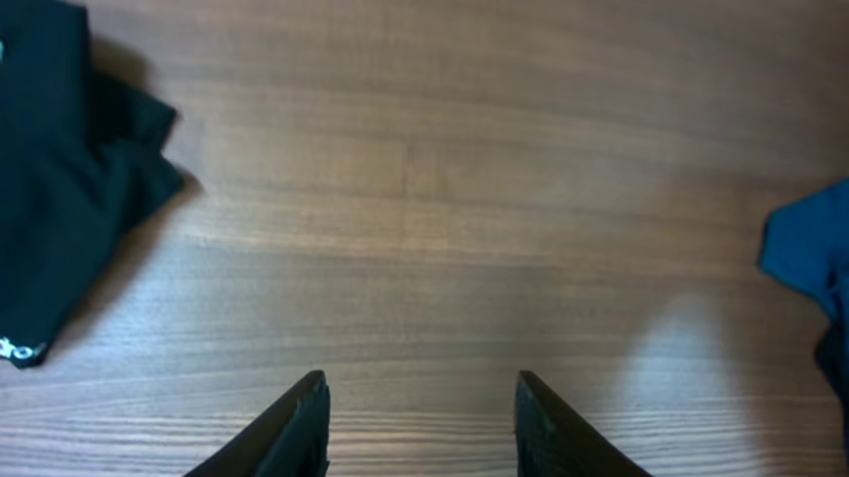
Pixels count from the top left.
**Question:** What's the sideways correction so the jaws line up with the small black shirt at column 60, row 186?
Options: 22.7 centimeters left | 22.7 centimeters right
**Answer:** 22.7 centimeters left

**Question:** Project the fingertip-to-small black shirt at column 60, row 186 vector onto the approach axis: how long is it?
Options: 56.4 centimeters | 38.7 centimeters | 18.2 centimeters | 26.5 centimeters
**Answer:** 18.2 centimeters

